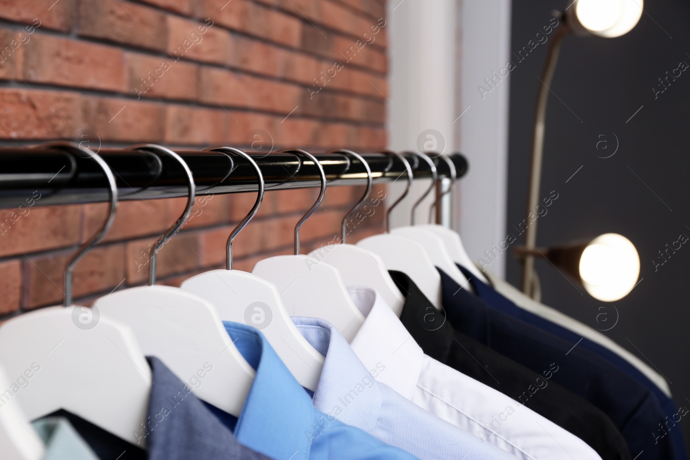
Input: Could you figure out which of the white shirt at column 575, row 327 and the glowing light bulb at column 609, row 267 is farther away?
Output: glowing light bulb
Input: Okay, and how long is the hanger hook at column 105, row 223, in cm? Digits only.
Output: 9.2
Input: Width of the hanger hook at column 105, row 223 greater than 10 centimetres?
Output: Nope
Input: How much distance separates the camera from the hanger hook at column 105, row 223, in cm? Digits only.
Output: 52.5
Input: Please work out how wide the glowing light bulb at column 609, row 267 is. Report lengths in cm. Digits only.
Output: 7.5
